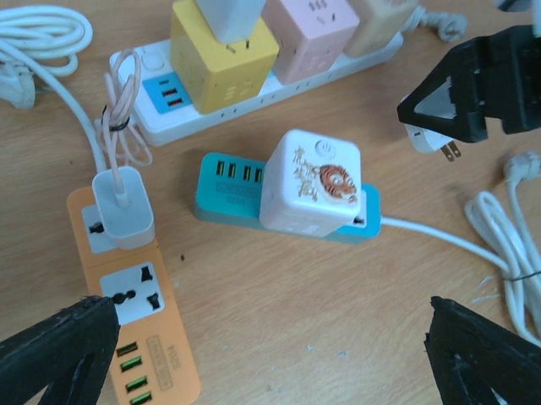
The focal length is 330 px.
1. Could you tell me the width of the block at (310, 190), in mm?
70 millimetres
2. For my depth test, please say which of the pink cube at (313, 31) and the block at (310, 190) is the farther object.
the pink cube
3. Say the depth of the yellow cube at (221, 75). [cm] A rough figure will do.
23 centimetres
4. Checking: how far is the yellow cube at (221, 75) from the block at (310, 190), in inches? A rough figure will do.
4 inches
